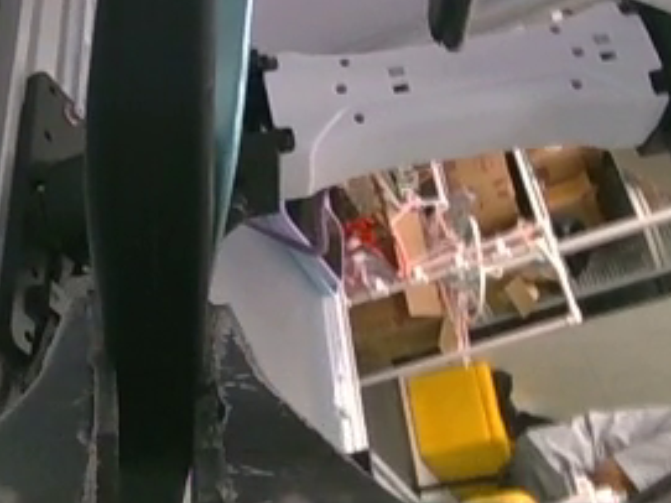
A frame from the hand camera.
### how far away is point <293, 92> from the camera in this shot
About 487mm.

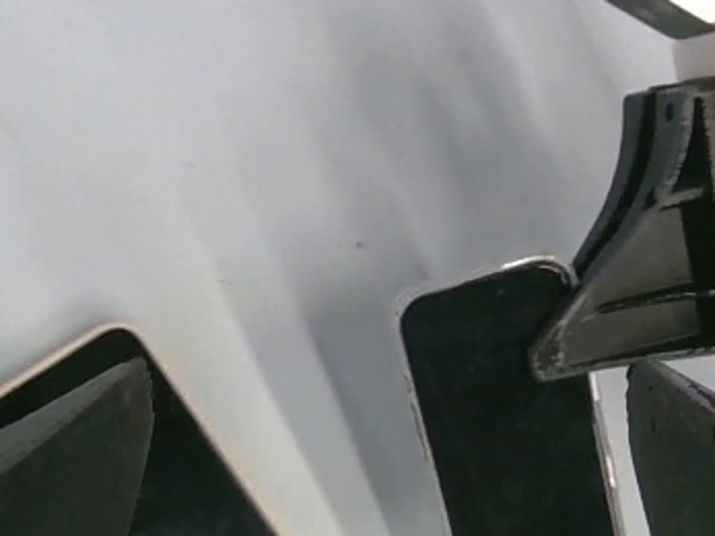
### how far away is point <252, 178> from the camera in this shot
About 389mm.

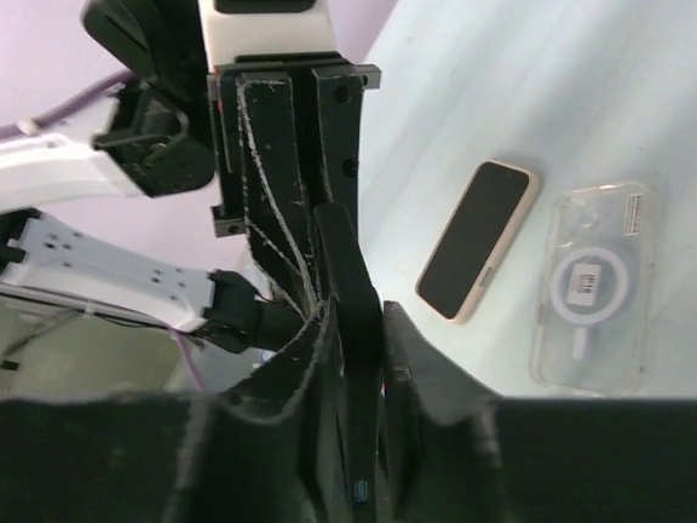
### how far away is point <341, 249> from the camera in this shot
About 148mm.

